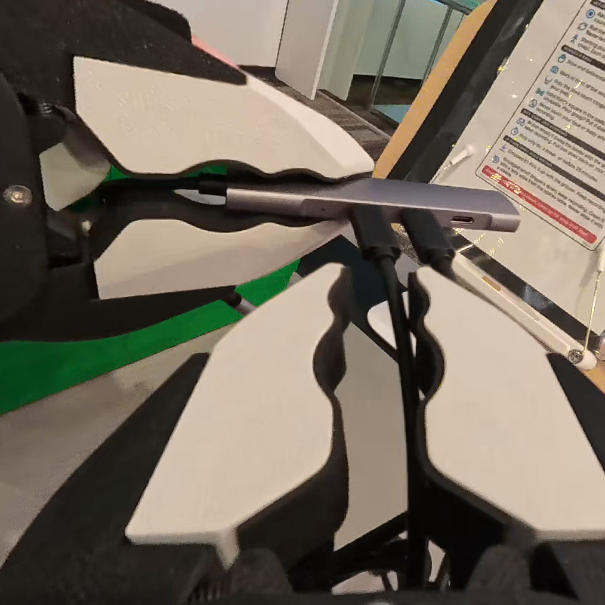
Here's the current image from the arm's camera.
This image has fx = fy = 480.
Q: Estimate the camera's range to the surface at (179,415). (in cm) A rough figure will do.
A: Around 9cm.
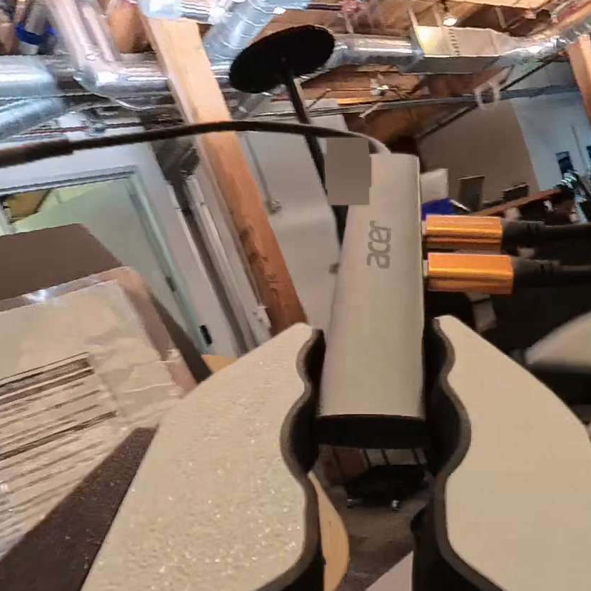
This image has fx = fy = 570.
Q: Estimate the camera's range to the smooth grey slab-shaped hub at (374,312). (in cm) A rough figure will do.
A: Around 13cm.
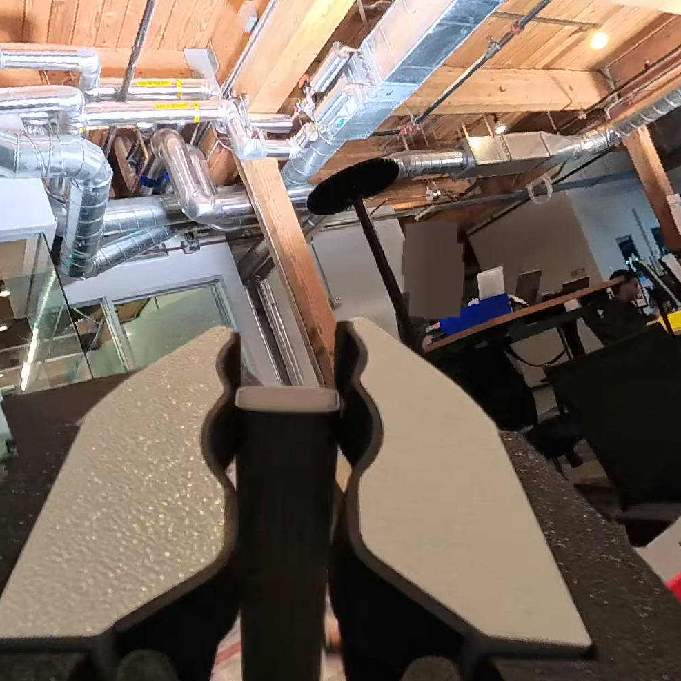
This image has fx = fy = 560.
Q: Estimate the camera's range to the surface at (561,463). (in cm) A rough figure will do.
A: Around 396cm.
